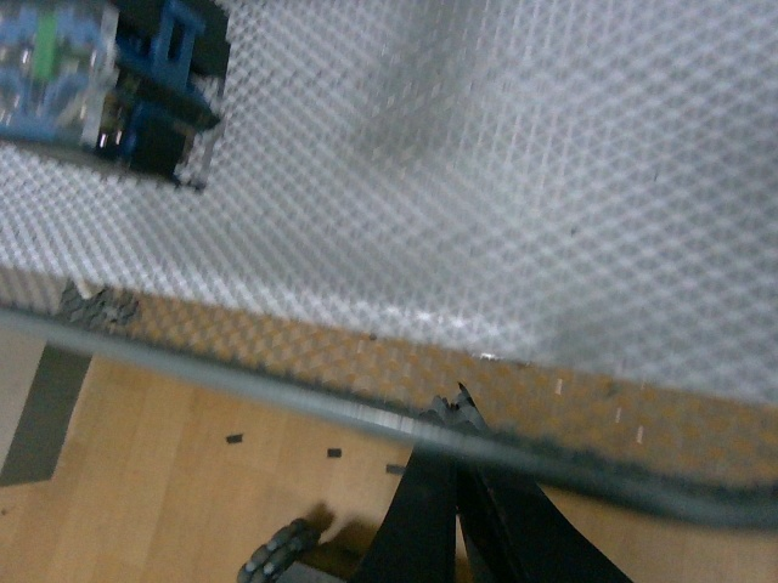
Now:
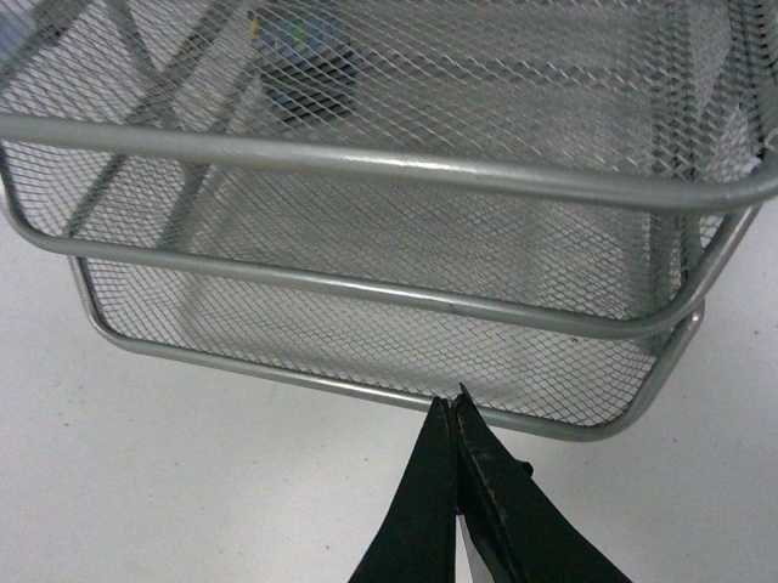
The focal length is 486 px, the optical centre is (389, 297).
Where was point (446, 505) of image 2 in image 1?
on the gripper
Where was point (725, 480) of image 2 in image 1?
out of view
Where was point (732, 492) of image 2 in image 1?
out of view
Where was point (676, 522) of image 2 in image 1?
out of view
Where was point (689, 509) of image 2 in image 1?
out of view
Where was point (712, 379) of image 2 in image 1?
out of view
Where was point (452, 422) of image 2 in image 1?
on the gripper
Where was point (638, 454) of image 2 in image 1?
out of view
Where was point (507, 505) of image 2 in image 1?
on the gripper
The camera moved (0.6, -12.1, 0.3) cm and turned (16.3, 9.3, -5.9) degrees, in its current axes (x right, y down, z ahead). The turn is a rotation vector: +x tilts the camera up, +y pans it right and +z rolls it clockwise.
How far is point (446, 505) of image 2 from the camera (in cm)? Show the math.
Same point in image 1: it moves with the camera, so can't triangulate
Depth by eye ≈ 7.0 cm
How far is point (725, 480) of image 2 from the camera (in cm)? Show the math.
Same point in image 1: out of view, so can't triangulate
Depth by eye ≈ 19.8 cm
